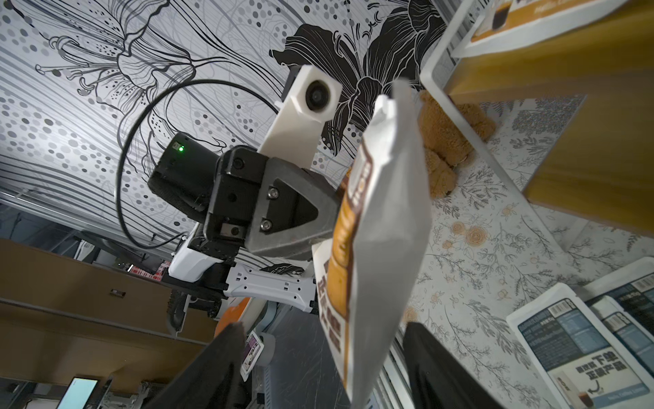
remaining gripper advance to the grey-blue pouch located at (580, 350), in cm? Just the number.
11.0
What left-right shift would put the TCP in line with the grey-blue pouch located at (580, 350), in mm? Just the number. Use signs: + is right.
303
